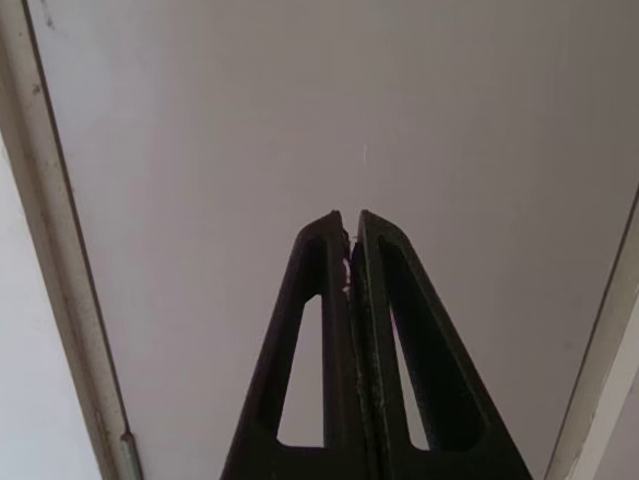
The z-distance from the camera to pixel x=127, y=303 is seventy-two centimetres.
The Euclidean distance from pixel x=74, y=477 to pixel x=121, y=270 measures thirty-two centimetres.
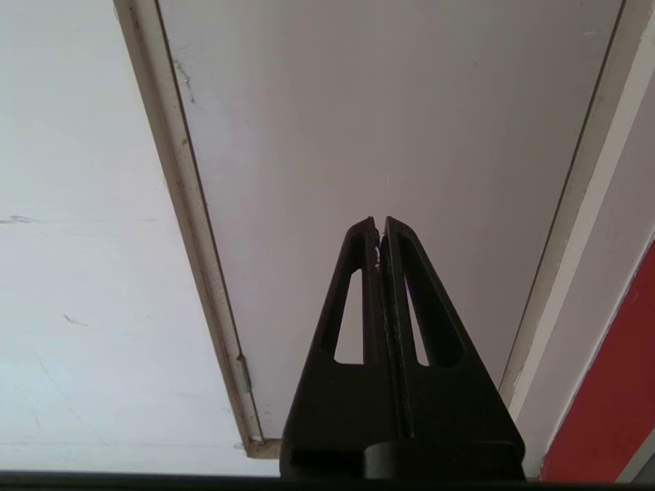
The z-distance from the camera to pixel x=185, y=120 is fifty-eight centimetres.
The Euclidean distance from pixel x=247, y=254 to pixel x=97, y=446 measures seventy centimetres.
